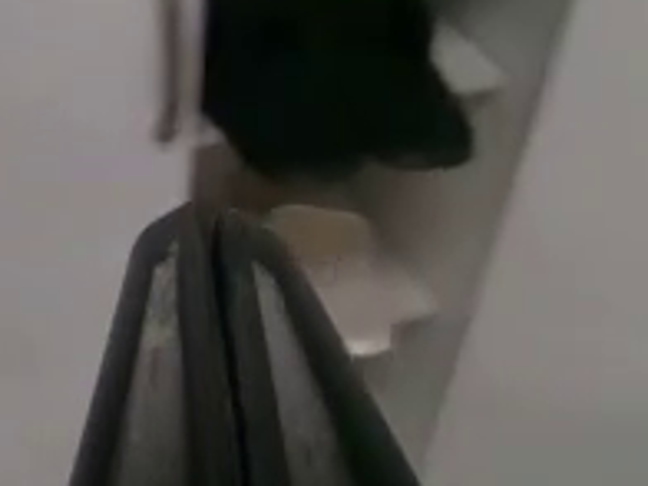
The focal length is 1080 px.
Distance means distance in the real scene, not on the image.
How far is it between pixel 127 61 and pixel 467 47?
0.348 metres

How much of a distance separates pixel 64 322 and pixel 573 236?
368mm

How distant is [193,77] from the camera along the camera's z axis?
581mm

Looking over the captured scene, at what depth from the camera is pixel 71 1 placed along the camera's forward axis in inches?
20.55

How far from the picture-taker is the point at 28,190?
583mm

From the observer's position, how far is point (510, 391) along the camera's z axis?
0.914 meters

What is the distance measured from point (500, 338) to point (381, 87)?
24.2cm

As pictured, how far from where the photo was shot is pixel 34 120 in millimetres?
556

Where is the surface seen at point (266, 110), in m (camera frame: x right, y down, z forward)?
(-0.041, -0.086, 0.718)

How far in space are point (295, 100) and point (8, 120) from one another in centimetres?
23.3

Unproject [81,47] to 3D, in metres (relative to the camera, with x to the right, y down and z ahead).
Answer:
(-0.124, -0.099, 0.542)

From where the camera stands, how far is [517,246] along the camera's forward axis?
82.6 cm

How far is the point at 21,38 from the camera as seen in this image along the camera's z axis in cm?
52.1

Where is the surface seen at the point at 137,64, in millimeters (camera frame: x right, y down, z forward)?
(-99, -93, 565)

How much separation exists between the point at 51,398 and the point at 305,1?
0.338m

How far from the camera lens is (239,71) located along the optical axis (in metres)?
0.738

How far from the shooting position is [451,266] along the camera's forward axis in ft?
3.063
